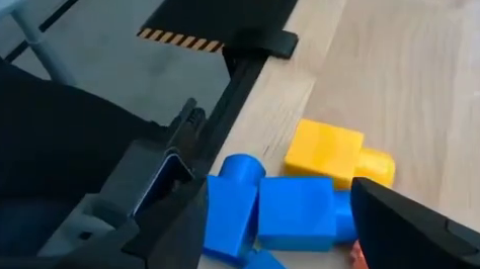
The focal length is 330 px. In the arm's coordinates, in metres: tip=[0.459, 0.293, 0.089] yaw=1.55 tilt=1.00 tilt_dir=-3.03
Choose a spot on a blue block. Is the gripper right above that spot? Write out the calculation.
Blue block: at (296, 212)
Spot straight below the gripper: (297, 248)
Error right in the image ≈ 0.001 m
Error up in the image ≈ 0.015 m
Image right, in the arm's axes = (cos(yaw), sin(yaw)) = (cos(1.55), sin(1.55)) = (0.021, 1.000)
Image up, in the arm's axes = (-sin(yaw), cos(yaw)) = (-1.000, 0.021)
Move = error right * image right + error up * image up = 0.001 * (0.021, 1.000) + 0.015 * (-1.000, 0.021) = (-0.015, 0.001) m
Target = tip + move = (0.459, 0.293) + (-0.015, 0.001) = (0.444, 0.294) m
Length of the move = sqrt((-0.015)^2 + 0.001^2) = 0.015 m
Lined up (within 0.02 m)? 0.015 < 0.02, so yes
